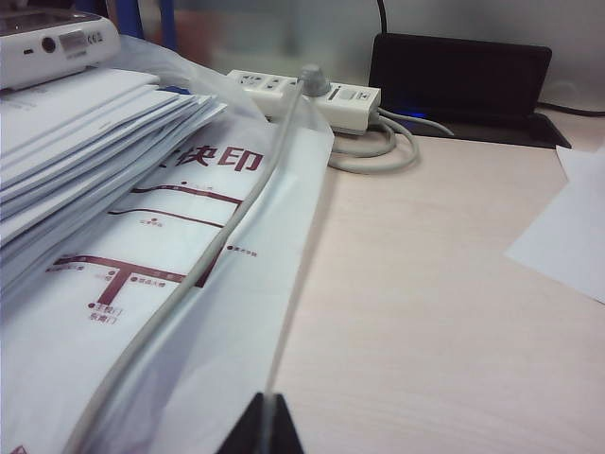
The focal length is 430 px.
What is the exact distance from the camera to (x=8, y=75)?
358 mm

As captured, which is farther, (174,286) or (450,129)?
(450,129)

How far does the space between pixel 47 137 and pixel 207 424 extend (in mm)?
230

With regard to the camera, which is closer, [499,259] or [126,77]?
[499,259]

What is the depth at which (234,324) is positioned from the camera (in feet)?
0.856

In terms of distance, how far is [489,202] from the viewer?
0.403 m

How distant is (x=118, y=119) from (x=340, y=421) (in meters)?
0.269

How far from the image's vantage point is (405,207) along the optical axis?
39.2cm

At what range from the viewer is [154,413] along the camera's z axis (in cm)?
21.9

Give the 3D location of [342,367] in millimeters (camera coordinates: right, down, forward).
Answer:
(19, 82, 253)

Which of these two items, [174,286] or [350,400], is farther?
[174,286]

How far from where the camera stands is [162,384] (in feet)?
0.751

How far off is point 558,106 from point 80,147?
0.619 meters

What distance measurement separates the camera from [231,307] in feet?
0.882

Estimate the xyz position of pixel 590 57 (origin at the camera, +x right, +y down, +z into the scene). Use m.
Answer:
(0.385, -0.235, 0.591)

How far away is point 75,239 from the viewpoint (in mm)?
294

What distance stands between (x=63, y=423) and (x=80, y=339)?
0.151 feet

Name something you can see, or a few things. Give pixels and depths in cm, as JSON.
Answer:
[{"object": "power strip", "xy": [350, 107], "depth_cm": 48.3}]
